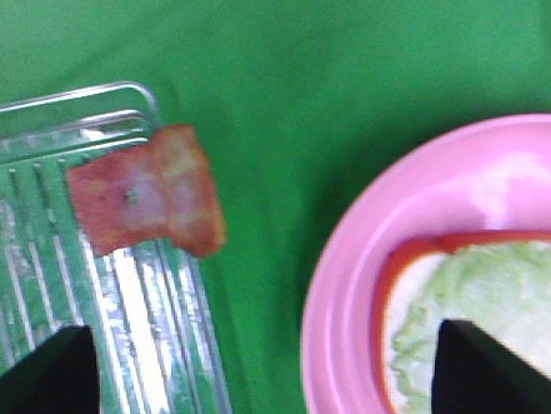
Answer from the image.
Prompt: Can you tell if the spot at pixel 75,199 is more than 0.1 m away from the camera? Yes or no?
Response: Yes.

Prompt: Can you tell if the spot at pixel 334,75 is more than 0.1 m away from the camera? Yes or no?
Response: Yes.

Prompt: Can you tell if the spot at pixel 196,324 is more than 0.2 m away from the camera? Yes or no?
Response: Yes.

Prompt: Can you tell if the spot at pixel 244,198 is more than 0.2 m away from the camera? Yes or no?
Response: Yes.

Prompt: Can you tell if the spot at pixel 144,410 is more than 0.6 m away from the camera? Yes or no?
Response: No.

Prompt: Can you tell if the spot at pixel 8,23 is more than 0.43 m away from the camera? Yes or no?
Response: No.

